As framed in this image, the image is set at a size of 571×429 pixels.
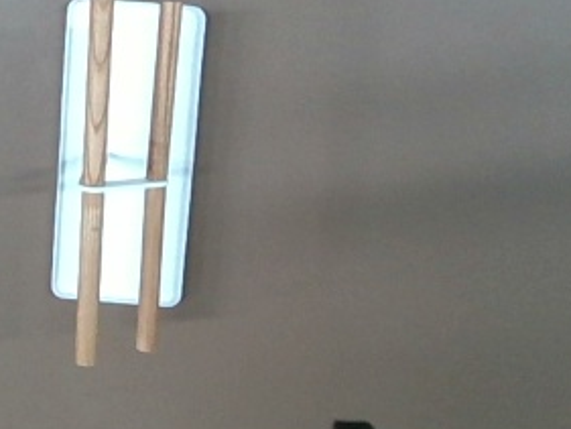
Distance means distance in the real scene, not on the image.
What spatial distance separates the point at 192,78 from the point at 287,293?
0.194m

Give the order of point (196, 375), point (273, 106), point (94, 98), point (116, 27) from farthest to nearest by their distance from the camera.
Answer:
point (196, 375)
point (273, 106)
point (116, 27)
point (94, 98)

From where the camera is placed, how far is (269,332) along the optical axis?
0.666 m

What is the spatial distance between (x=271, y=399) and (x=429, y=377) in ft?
0.436

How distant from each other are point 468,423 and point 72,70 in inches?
17.42

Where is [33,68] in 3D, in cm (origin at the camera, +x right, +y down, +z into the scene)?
(-19.6, -11.4, 58.8)

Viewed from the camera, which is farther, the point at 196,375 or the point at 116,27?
the point at 196,375

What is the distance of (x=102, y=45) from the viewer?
1.546ft

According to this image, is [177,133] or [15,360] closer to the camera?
[177,133]

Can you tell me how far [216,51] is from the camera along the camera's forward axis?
1.987ft

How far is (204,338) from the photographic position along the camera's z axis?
0.659 meters

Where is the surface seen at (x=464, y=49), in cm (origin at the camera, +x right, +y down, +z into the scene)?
(13.5, -12.8, 63.4)

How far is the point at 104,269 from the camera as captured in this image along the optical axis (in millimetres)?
606

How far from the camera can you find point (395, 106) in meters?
0.637

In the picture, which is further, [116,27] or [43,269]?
[43,269]

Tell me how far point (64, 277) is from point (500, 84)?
1.236 ft

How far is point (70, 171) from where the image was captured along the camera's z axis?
1.997ft

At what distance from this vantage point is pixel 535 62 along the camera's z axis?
644mm

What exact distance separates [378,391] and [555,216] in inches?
7.94

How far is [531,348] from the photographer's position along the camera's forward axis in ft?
2.299

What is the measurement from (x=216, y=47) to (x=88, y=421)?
1.087 feet

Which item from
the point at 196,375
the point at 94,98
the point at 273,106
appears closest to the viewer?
the point at 94,98

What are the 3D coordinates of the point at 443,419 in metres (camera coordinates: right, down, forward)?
(0.129, 0.172, 0.705)
